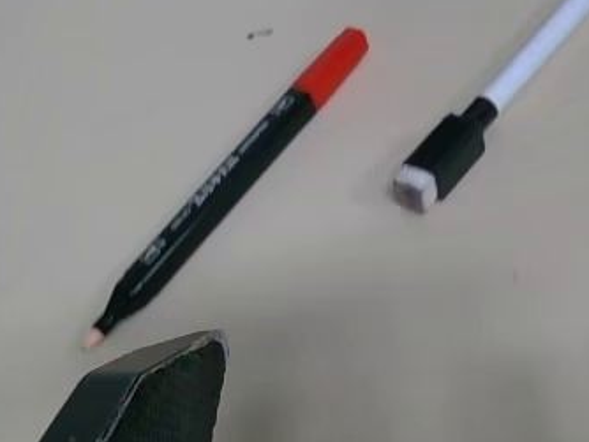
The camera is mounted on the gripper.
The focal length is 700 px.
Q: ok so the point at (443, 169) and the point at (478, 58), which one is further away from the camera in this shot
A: The point at (478, 58).
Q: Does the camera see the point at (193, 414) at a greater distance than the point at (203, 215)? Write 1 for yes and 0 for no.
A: 0
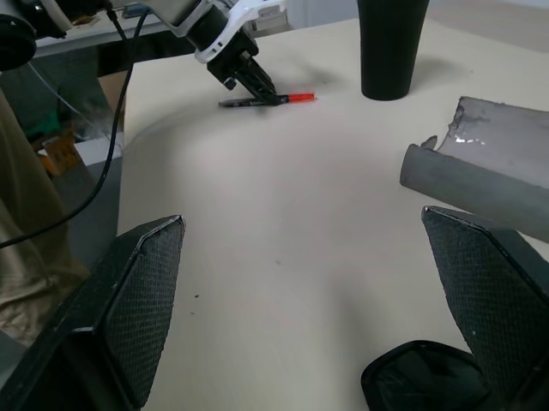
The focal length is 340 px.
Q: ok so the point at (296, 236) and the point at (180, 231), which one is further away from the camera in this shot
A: The point at (296, 236).
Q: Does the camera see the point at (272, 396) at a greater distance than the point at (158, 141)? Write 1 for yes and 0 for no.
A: 0
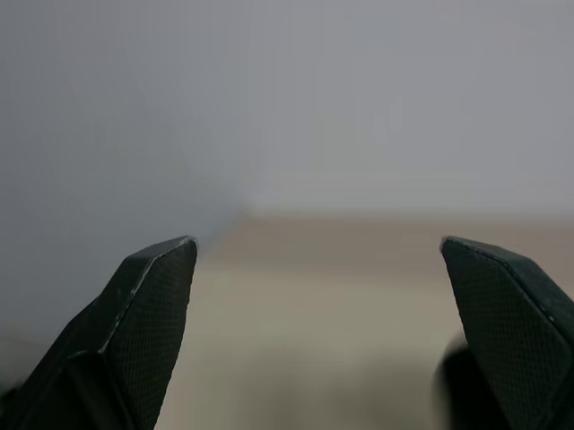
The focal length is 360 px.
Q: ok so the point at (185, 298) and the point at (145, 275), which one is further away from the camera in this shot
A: The point at (185, 298).
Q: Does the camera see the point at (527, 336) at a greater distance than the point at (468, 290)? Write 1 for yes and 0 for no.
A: 0
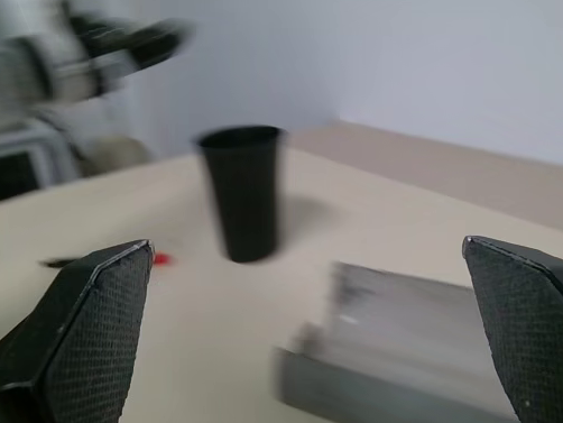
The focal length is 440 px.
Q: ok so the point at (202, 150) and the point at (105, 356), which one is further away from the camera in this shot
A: The point at (202, 150).
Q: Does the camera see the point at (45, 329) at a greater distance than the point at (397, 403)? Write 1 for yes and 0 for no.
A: 0
